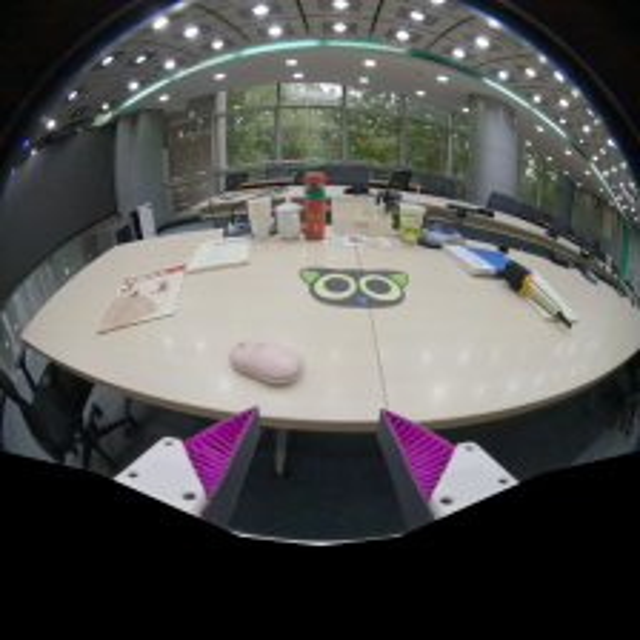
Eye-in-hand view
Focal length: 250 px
Depth to the pale pink mouse, please.
It's 30.8 cm away.

how far is it the point at (292, 461) to the point at (215, 150)
My estimate is 562.9 cm.

Less than 49 cm from the camera: is that where the point at (227, 252) is?
No

